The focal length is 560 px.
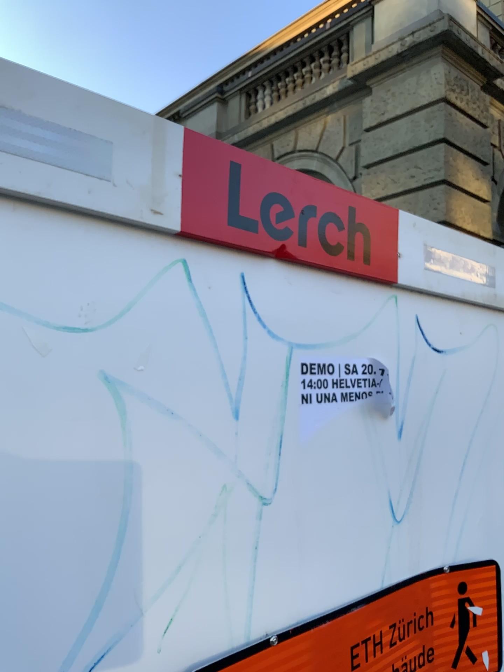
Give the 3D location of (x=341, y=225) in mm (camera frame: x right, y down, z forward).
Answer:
(160, -182, 1000)

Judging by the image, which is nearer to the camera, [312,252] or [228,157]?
[228,157]

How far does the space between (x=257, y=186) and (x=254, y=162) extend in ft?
0.12

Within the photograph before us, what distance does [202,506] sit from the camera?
79 cm

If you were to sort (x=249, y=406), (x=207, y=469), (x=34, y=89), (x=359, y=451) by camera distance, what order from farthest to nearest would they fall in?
(x=359, y=451) > (x=249, y=406) > (x=207, y=469) > (x=34, y=89)

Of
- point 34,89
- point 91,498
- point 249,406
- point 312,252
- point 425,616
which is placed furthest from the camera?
point 425,616

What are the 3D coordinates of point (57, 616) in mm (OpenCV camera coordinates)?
(-221, 329, 645)

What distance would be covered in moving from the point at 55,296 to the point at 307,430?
0.47 metres

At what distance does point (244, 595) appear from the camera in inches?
32.4

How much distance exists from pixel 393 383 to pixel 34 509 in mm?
710

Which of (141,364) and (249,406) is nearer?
(141,364)

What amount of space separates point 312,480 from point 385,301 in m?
0.39

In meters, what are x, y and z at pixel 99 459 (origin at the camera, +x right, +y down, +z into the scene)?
(-0.18, 0.16, 0.69)

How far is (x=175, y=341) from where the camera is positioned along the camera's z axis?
780 millimetres

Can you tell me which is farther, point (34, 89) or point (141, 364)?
point (141, 364)

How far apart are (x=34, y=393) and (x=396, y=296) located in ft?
2.45

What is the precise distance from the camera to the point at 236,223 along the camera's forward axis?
85cm

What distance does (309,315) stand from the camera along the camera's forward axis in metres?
0.96

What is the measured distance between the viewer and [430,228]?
4.07 feet

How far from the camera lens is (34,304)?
65 centimetres

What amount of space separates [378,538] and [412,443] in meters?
0.20

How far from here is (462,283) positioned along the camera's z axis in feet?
4.09

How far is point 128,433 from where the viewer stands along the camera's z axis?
0.72 meters
